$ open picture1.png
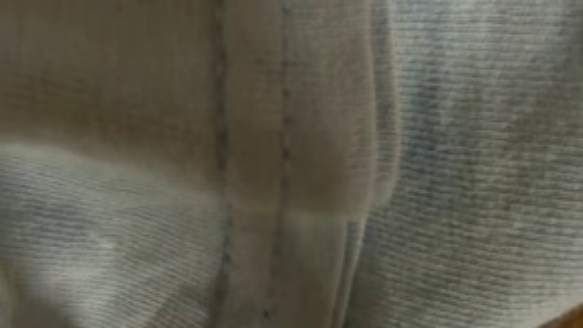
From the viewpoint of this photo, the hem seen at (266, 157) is 7 cm away.
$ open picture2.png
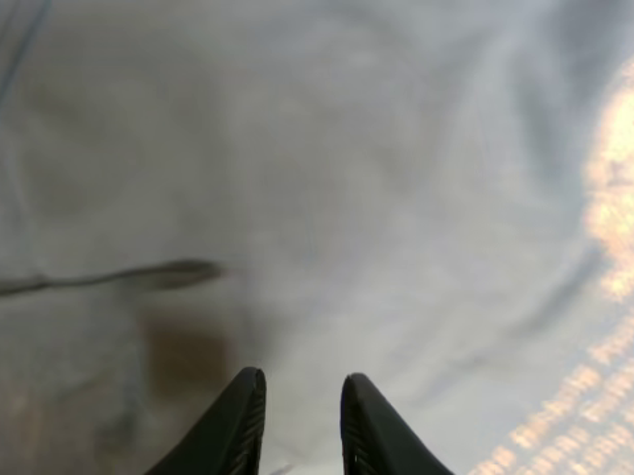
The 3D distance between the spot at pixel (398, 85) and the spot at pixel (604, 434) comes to 17 cm.
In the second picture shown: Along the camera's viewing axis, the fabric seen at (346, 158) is 12 cm out.
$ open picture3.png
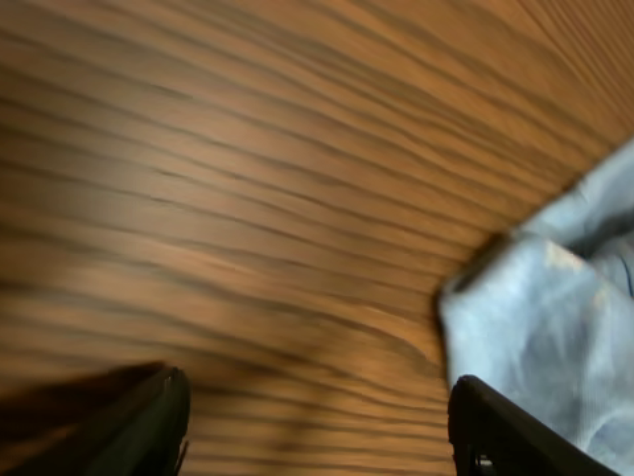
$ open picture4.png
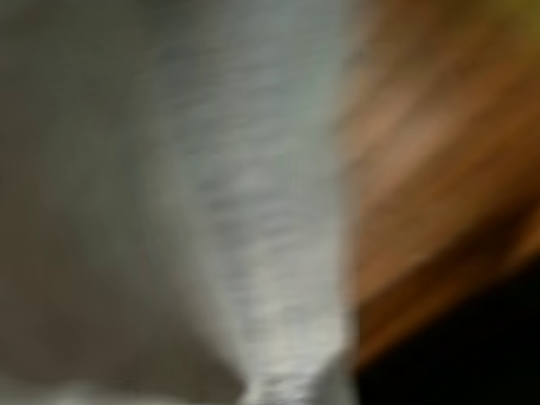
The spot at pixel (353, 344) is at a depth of 10 cm.
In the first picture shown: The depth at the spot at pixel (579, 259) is 8 cm.
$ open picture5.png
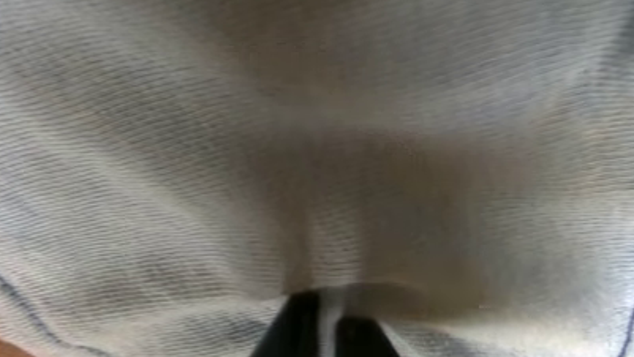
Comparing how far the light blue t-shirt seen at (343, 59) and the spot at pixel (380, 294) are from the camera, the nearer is the light blue t-shirt seen at (343, 59).
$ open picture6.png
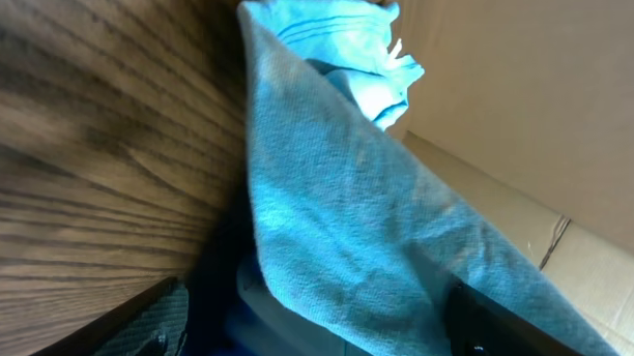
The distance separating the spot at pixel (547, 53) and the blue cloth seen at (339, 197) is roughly 48 cm.
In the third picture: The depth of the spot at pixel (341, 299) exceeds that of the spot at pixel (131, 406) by 5 cm.
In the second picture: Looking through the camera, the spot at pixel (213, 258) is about 12 cm away.
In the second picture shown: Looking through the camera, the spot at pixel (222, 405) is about 7 cm away.
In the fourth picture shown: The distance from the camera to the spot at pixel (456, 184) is 8 cm.
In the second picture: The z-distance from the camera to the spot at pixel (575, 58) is 15 cm.
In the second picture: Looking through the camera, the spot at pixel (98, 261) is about 11 cm away.
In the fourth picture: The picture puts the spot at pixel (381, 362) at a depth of 8 cm.
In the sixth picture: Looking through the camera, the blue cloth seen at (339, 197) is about 9 cm away.
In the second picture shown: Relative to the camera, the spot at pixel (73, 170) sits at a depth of 10 cm.
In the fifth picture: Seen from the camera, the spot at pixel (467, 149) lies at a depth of 8 cm.
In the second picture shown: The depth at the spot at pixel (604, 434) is 18 cm.
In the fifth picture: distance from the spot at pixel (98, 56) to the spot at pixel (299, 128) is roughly 3 cm
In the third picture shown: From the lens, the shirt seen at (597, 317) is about 14 cm away.
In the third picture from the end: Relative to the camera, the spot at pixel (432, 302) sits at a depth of 8 cm.
